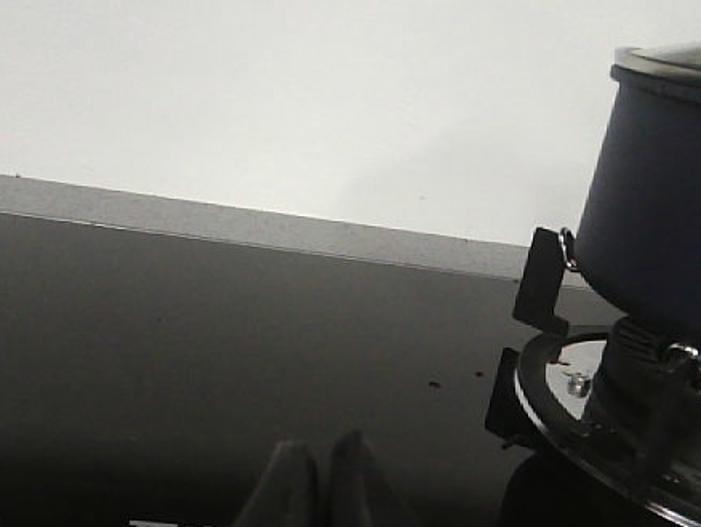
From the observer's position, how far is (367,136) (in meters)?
0.559

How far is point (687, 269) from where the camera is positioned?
272 millimetres

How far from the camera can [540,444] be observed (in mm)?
320

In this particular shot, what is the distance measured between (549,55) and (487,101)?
0.051 metres

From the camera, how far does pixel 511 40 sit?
545 millimetres

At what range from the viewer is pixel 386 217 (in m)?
0.581

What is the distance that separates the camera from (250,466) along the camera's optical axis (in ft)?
0.911

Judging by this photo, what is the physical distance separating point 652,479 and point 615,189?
0.350ft

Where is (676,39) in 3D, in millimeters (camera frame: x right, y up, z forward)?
(223, 154, 556)

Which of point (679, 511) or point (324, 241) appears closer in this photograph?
point (679, 511)

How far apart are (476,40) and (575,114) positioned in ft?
0.295

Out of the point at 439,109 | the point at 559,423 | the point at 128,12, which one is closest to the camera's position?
the point at 559,423

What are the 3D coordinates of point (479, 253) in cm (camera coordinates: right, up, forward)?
(9.1, 0.7, 55.8)

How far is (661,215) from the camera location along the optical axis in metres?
0.279

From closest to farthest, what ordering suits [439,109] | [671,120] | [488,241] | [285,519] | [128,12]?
[285,519]
[671,120]
[128,12]
[439,109]
[488,241]

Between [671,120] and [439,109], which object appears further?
[439,109]

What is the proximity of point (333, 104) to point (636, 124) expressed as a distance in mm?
290

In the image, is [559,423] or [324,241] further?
[324,241]

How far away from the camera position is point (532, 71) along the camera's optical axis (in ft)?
1.815

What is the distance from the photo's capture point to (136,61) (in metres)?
0.525

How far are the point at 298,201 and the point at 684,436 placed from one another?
33.8 centimetres

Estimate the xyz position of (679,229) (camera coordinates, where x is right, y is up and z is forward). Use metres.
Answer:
(0.112, 0.011, 0.274)
